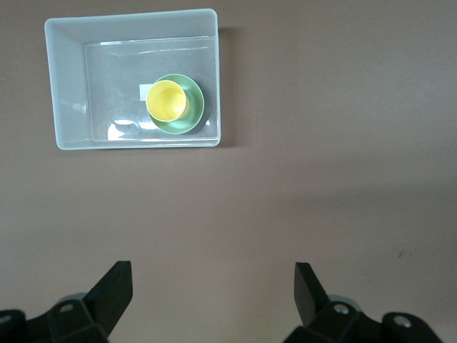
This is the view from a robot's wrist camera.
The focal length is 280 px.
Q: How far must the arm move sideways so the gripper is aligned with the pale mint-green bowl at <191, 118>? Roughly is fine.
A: 7 centimeters left.
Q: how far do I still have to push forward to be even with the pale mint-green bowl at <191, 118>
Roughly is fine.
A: 40 centimeters.
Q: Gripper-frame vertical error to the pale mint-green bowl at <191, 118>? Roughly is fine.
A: 14 centimeters up.
